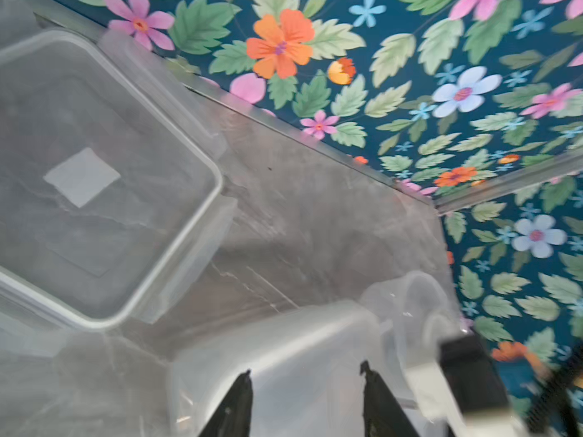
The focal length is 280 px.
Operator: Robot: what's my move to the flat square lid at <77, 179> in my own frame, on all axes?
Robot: 7.0 inches left, 0.9 inches up, 5.5 inches forward
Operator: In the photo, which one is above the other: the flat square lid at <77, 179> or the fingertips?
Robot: the flat square lid at <77, 179>
